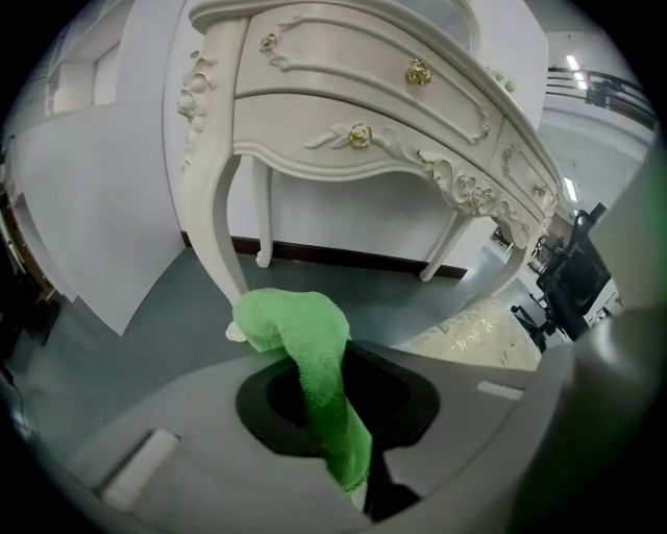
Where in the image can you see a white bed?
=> can't see any white bed
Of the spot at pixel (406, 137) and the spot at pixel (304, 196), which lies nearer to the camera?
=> the spot at pixel (406, 137)
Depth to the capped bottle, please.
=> not in the image
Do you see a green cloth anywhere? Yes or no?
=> yes
